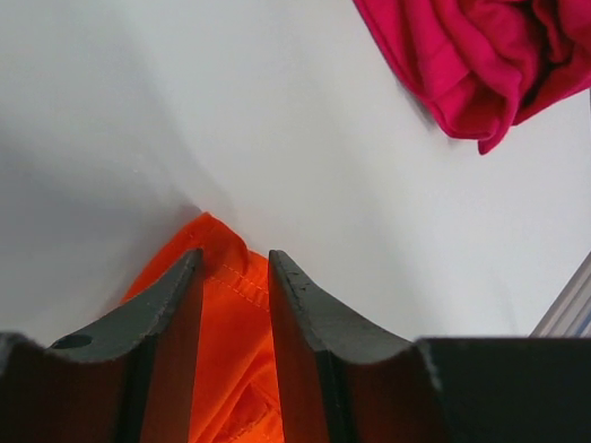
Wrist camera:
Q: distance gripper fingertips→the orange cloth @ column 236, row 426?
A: approximately 7.8 cm
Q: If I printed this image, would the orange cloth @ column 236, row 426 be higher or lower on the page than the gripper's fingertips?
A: lower
